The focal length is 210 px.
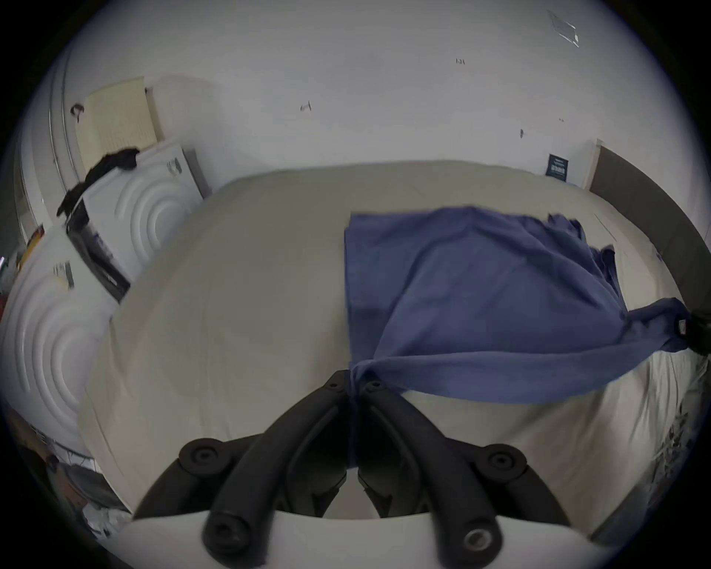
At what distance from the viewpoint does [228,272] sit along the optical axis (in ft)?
1.10

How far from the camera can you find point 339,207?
17.63 inches

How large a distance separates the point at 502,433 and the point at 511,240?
0.935 feet

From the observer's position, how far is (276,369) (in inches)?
8.39

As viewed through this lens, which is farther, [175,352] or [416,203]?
[416,203]

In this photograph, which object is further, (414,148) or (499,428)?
(414,148)

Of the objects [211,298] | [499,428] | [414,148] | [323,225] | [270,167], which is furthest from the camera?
[270,167]

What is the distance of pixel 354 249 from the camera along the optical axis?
0.33 m

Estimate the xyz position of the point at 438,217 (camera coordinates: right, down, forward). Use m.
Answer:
(0.147, -0.121, 0.345)

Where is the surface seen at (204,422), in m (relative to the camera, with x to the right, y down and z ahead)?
(-0.176, 0.159, 0.168)

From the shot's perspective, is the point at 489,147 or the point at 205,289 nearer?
the point at 205,289

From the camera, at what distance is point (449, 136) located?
2.267ft

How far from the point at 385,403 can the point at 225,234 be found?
0.52 m

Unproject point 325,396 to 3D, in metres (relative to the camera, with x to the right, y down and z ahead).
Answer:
(-0.013, 0.048, 0.083)

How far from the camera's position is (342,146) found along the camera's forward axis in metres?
0.77

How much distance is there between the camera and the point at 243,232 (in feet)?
1.41

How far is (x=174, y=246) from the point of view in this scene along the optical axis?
457mm

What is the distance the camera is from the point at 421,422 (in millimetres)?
64

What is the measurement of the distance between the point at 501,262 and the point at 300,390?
0.32 meters

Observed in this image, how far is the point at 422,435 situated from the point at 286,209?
0.52m

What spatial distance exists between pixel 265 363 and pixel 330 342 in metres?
0.08

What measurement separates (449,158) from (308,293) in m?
0.88

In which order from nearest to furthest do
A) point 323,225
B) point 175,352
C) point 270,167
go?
point 175,352
point 323,225
point 270,167
